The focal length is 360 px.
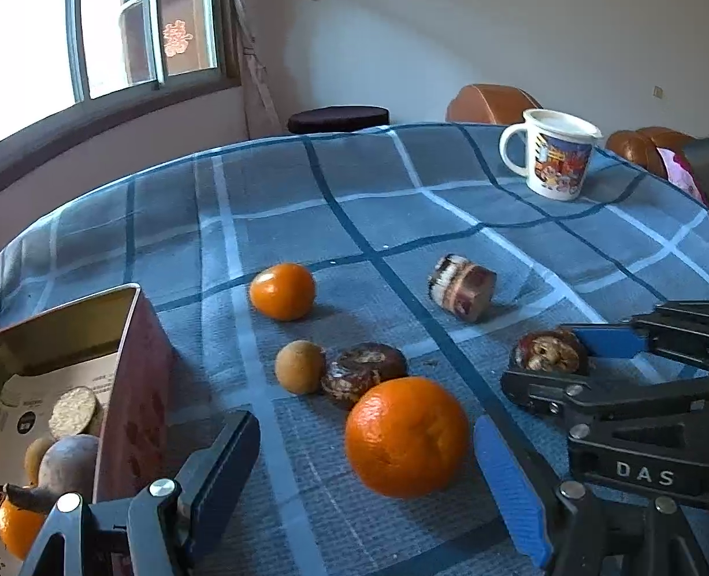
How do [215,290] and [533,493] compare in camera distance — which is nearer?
[533,493]

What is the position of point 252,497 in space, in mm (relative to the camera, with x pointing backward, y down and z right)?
(-124, 85, -43)

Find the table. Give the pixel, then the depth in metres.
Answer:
(477, 225), 0.299 metres

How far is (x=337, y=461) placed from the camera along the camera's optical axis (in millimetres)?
138

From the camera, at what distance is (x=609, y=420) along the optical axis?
3.79 inches

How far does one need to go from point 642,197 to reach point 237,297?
1.521 ft

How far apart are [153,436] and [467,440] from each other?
5.42 inches

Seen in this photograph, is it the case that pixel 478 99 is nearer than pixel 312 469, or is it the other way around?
pixel 312 469

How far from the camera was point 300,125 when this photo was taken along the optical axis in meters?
1.904

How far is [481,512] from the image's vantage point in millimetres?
114

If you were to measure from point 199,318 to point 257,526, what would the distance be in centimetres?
14.7

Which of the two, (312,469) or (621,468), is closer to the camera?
(621,468)

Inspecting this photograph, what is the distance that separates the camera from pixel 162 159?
4.720 ft

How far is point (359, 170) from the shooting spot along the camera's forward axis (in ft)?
1.241

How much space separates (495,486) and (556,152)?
381mm

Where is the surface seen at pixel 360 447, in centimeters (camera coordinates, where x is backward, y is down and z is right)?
(-11.3, 5.4, 0.2)

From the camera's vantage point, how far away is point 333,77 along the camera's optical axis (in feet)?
7.204

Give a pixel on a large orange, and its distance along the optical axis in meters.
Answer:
(408,437), 0.109 meters

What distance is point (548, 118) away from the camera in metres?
0.368
